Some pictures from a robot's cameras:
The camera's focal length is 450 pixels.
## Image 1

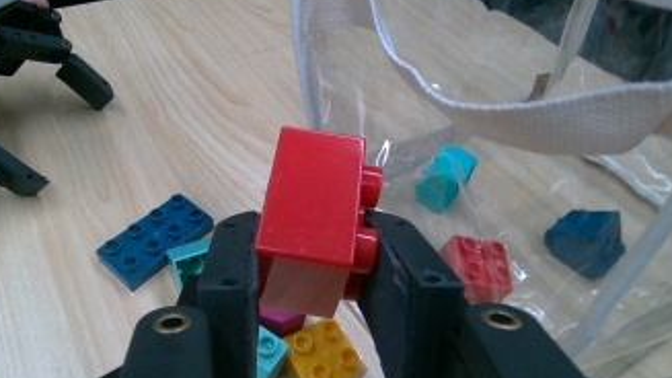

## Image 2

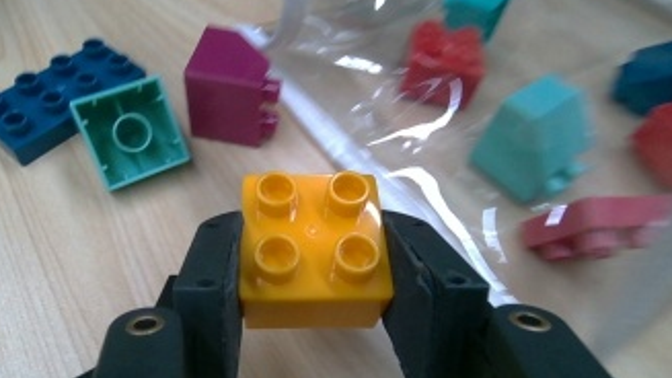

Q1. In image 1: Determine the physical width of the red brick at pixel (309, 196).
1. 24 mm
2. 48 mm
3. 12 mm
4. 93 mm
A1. 1

